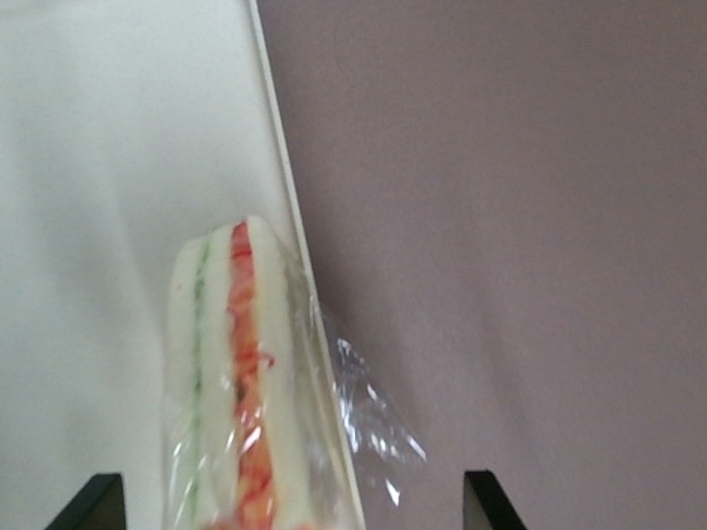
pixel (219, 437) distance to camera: 17.9 cm
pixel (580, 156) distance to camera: 27.8 cm
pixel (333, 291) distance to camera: 26.9 cm
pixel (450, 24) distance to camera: 27.5 cm
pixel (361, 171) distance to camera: 27.1 cm
